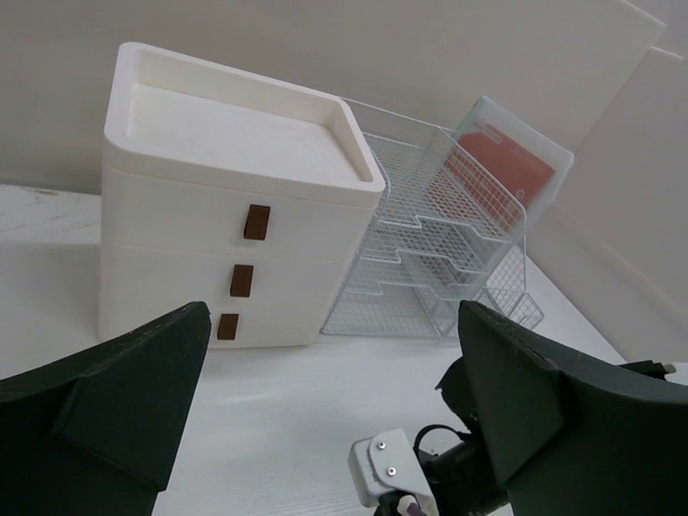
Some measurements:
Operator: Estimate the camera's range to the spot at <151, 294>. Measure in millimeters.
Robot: Somewhere near 437 millimeters.
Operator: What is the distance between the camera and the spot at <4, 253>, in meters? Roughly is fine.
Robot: Estimated at 0.53 meters.
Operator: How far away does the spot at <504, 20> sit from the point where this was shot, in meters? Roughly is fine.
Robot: Roughly 0.72 meters.
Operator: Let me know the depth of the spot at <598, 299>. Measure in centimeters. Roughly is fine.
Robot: It's about 92 centimeters away.
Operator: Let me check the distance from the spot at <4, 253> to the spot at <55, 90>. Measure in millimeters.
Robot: roughly 242 millimeters
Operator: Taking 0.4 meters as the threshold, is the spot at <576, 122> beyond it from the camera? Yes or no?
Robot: yes
